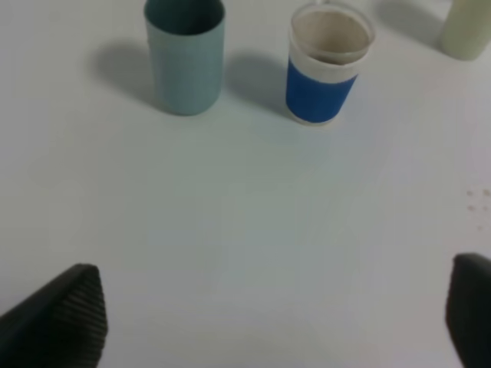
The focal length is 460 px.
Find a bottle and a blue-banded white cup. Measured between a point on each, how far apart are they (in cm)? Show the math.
Bottle: pixel (466, 37), depth ≈ 47.3 cm
Blue-banded white cup: pixel (331, 34), depth ≈ 38.1 cm
Gap in the image plane ≈ 15.3 cm
Depth gap = 47.3 - 38.1 = 9.2 cm
Distance = √(gap in the image plane² + depth gap²) = √(15.3² + 9.2²) = 17.9 cm
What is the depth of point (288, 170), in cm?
39.4
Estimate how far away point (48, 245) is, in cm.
33.3
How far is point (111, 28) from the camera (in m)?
0.49
